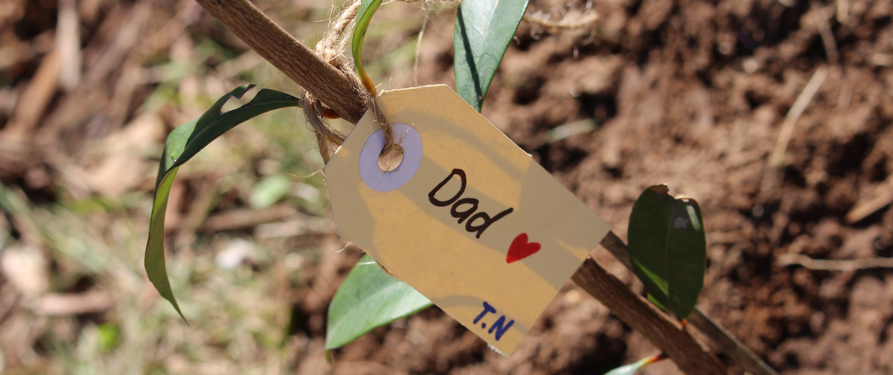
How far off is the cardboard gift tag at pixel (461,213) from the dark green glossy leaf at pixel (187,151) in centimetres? 6.8
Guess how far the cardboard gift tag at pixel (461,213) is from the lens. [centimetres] 16.1
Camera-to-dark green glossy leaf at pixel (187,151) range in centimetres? 14.0
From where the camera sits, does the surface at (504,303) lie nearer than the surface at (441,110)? No.
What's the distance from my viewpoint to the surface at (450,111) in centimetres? 15.0
